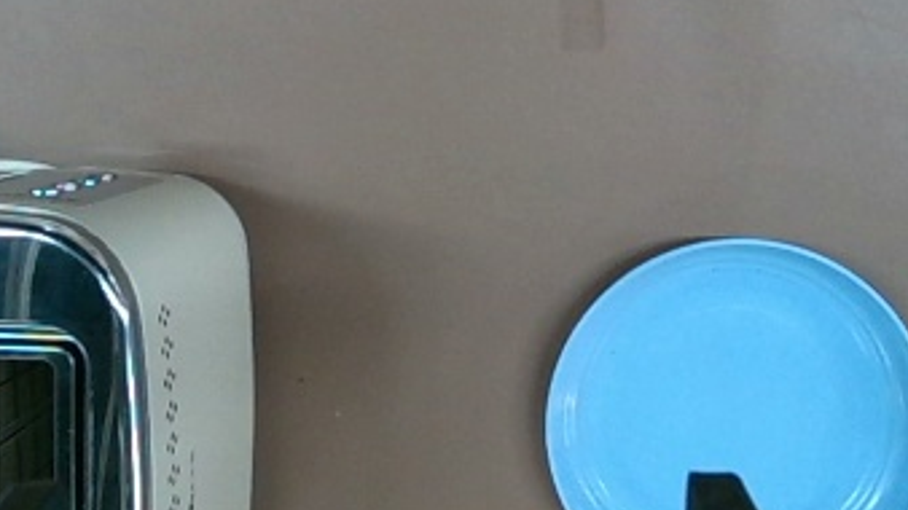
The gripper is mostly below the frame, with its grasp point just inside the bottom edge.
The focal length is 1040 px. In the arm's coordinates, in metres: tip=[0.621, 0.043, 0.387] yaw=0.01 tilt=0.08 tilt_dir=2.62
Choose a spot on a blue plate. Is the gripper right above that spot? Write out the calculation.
Blue plate: pixel (750, 358)
Going straight down, the gripper lands at: (484, 188)
Gap right in the picture ≈ 0.139 m
Gap up in the picture ≈ -0.090 m
Picture right, in the arm's axes = (cos(yaw), sin(yaw)) = (cos(0.01), sin(0.01)) = (1.000, 0.010)
Picture up, in the arm's axes = (-sin(yaw), cos(yaw)) = (-0.010, 1.000)
Move = gap right · picture right + gap up · picture up = 0.139 · (1.000, 0.010) + (-0.090) · (-0.010, 1.000) = (0.140, -0.089) m
Goal = tip + move = (0.621, 0.043) + (0.140, -0.089) = (0.761, -0.046) m
Distance to move = √(0.140² + (-0.089)²) = 0.166 m
Lined up (within 0.02 m)? 0.166 ≥ 0.02, so no
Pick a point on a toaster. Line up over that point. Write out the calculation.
Toaster: pixel (57, 312)
Going straight down, the gripper lands at: (484, 188)
Gap right in the picture ≈ -0.152 m
Gap up in the picture ≈ -0.022 m
Picture right, in the arm's axes = (cos(yaw), sin(yaw)) = (cos(0.01), sin(0.01)) = (1.000, 0.010)
Picture up, in the arm's axes = (-sin(yaw), cos(yaw)) = (-0.010, 1.000)
Move = gap right · picture right + gap up · picture up = -0.152 · (1.000, 0.010) + (-0.022) · (-0.010, 1.000) = (-0.152, -0.024) m
Goal = tip + move = (0.621, 0.043) + (-0.152, -0.024) = (0.469, 0.019) m
Distance to move = √((-0.152)² + (-0.024)²) = 0.154 m
Lined up before moving (within 0.02 m)? 0.154 ≥ 0.02, so no
